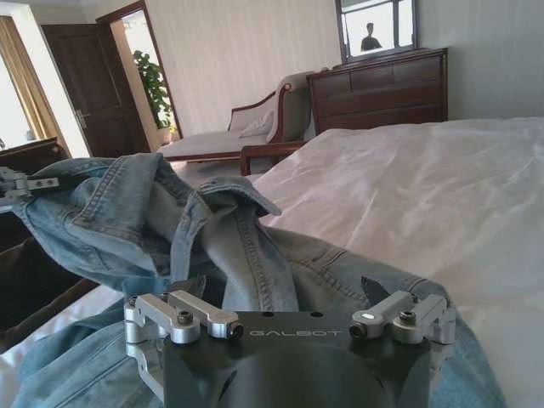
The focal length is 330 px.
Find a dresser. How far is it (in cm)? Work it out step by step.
Location: (401, 88)
Edge pixels: (311, 97), (447, 83)
Span in pixels = √((447 − 311)² + (97 − 83)²) = 137 px
Actual span ≈ 114.9 cm
Depth = focal length × actual span / span in pixels = 330 × 114.9 / 137 = 276.8 cm
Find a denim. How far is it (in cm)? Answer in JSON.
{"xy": [133, 229], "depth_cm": 33.9}
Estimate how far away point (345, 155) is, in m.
1.233
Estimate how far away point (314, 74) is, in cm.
309.8
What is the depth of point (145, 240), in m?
0.362
